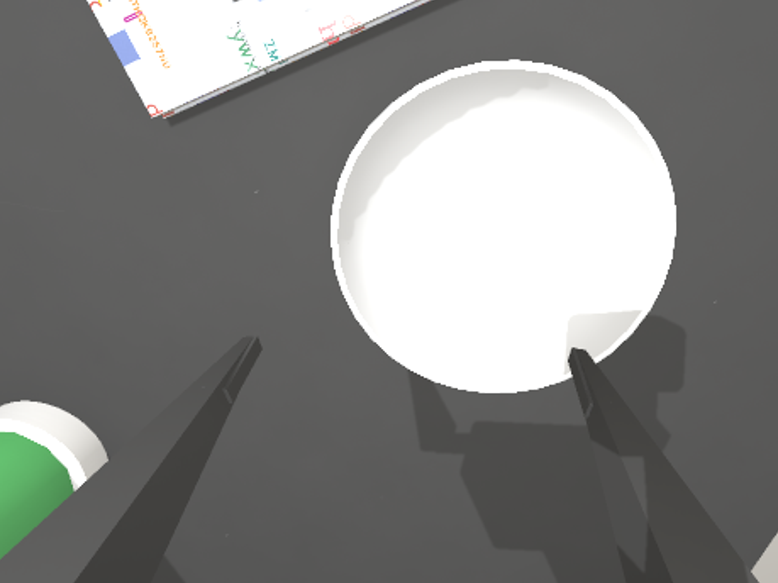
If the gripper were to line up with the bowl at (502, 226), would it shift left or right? right
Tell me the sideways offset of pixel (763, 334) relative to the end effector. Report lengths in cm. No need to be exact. right by 20 centimetres
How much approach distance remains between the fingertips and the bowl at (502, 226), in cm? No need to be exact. 10 centimetres
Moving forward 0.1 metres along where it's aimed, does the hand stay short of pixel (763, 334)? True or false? false
